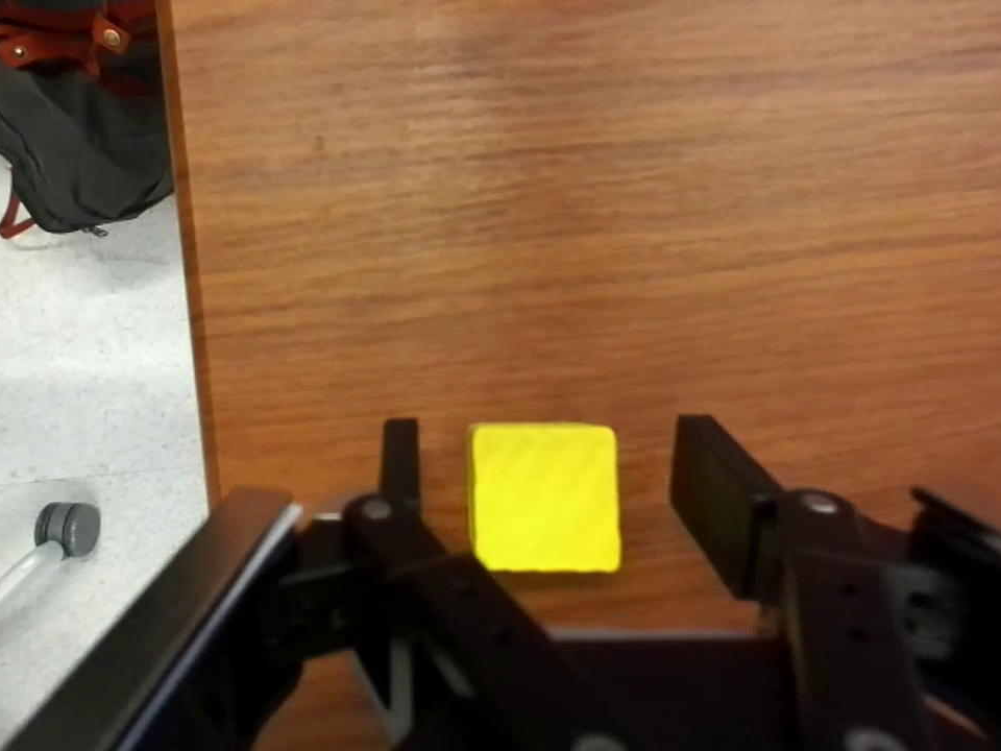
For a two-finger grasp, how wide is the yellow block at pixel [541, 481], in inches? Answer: Just about 1.2 inches.
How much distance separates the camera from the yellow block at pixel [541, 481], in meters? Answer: Estimated at 0.159 meters.
